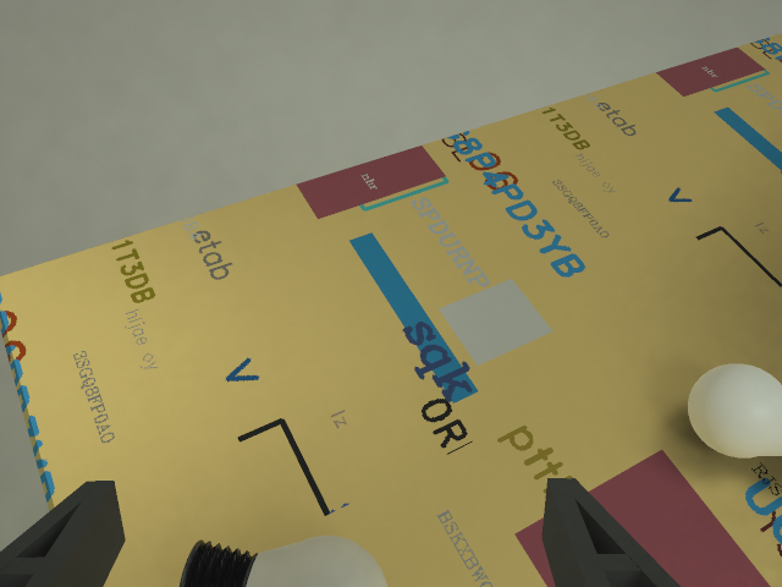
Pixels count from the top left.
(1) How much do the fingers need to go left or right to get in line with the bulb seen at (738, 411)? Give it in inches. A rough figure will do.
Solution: 5 in to the right.
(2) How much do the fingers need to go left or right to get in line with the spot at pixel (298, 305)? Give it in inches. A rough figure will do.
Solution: 1 in to the left.
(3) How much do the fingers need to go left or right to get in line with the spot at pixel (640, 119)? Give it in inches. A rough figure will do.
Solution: 5 in to the right.
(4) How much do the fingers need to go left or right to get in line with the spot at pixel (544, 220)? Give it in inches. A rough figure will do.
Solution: 3 in to the right.
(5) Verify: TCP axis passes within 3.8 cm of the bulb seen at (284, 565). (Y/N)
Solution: N.
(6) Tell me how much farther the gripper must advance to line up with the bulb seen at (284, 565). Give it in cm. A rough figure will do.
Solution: About 4 cm.
